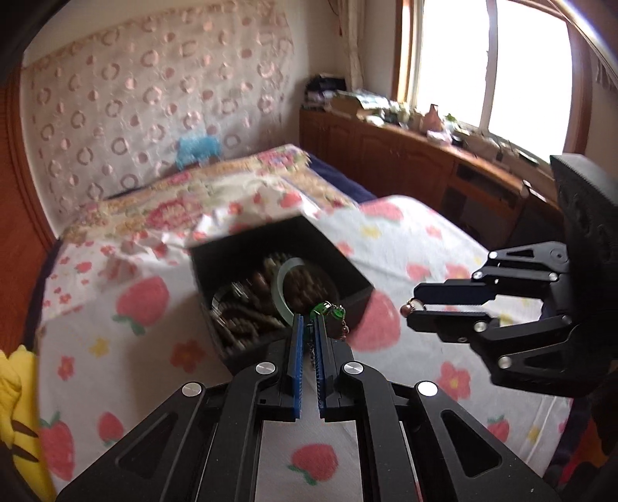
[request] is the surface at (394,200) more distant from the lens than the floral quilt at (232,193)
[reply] nope
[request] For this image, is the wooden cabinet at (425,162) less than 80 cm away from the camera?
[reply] nope
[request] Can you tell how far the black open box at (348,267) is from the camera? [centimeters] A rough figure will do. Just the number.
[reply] 21
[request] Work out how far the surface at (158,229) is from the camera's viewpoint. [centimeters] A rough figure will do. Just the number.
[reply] 78
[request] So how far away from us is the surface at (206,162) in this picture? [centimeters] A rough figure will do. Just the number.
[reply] 158
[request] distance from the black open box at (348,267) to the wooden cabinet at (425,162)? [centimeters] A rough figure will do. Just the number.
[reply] 129
